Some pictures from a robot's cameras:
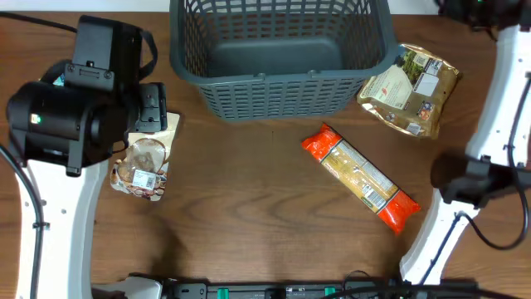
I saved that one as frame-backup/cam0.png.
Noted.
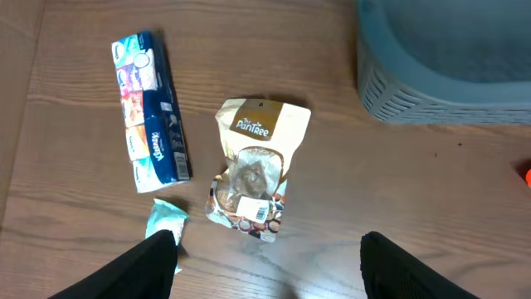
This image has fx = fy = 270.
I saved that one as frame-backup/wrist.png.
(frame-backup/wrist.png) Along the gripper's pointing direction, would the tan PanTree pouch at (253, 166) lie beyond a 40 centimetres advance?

No

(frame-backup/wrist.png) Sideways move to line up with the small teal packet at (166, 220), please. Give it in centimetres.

Left by 15.9 centimetres

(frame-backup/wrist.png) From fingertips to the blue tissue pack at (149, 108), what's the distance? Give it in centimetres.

39.6 centimetres

